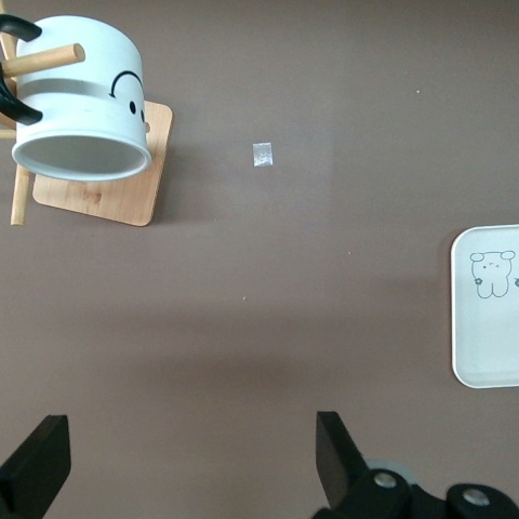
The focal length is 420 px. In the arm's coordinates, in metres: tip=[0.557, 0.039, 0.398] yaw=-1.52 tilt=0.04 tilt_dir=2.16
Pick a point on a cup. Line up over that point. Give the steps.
Cup: at (78, 112)
Going straight down, the gripper lands at: (225, 277)
Error right in the image: about -0.083 m
Error up in the image: about 0.148 m
Image right, in the arm's axes = (cos(yaw), sin(yaw)) = (cos(-1.52), sin(-1.52)) = (0.051, -0.999)
Image up, in the arm's axes = (-sin(yaw), cos(yaw)) = (0.999, 0.051)
Move = error right * image right + error up * image up = -0.083 * (0.051, -0.999) + 0.148 * (0.999, 0.051) = (0.144, 0.090) m
Target = tip + move = (0.557, 0.039) + (0.144, 0.090) = (0.701, 0.129) m
Distance to move = sqrt(0.144^2 + 0.090^2) = 0.170 m
Lined up already (within 0.02 m)? 0.170 >= 0.02, so no
